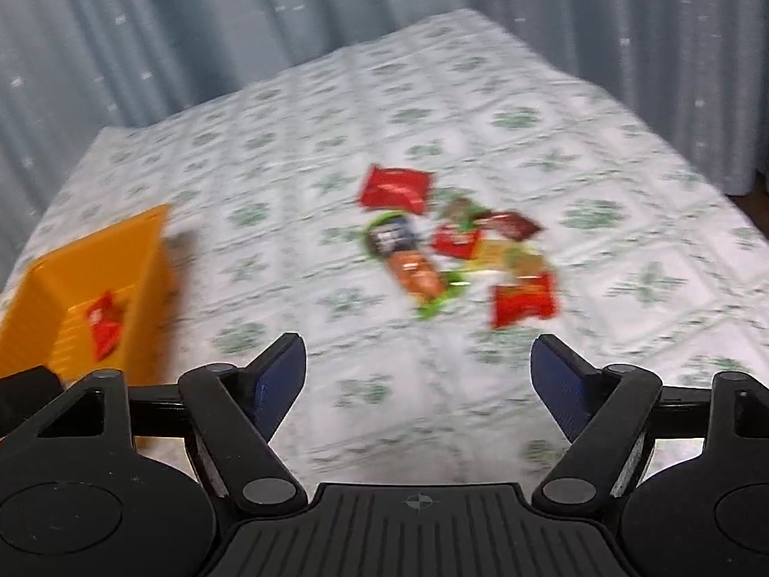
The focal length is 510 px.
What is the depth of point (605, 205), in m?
0.403
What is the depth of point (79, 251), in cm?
47.3
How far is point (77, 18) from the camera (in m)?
0.778
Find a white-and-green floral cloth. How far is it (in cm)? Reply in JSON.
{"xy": [672, 286], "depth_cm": 32.1}
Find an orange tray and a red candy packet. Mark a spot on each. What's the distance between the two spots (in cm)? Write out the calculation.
Orange tray: pixel (124, 258), depth ≈ 48.5 cm
Red candy packet: pixel (391, 187), depth ≈ 46.7 cm
Offset in the image plane ≈ 29.9 cm
Depth offset = 48.5 - 46.7 = 1.8 cm
Distance = √(offset in the image plane² + depth offset²) = √(29.9² + 1.8²) = 30.0 cm
